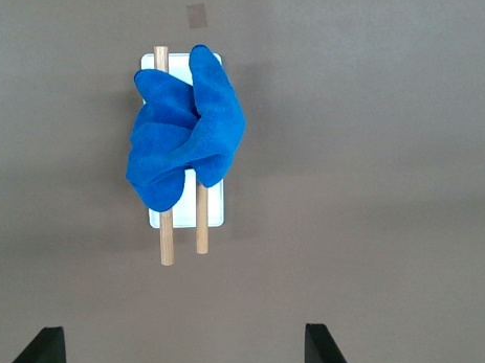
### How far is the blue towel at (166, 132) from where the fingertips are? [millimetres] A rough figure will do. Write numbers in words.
two hundred sixty-eight millimetres

